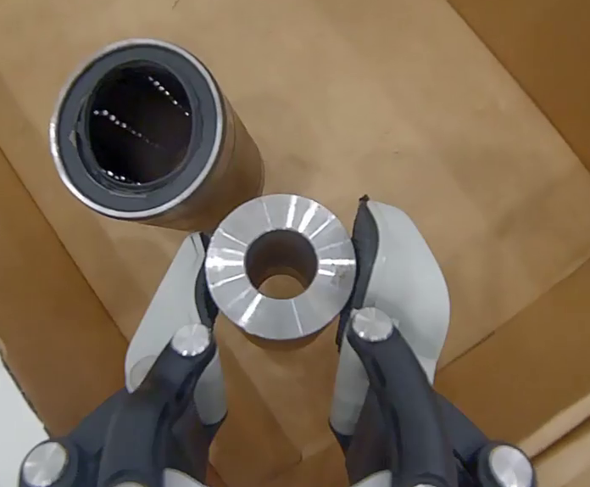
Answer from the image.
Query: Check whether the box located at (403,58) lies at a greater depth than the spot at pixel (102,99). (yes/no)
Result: yes
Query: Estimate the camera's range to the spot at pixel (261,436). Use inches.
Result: approximately 6.6 inches
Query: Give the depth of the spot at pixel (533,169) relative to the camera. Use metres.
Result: approximately 0.159 metres
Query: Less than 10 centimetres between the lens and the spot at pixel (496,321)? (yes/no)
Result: no
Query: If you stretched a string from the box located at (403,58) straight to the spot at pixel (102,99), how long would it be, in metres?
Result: approximately 0.118 metres
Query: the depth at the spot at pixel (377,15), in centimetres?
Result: approximately 16.6 centimetres
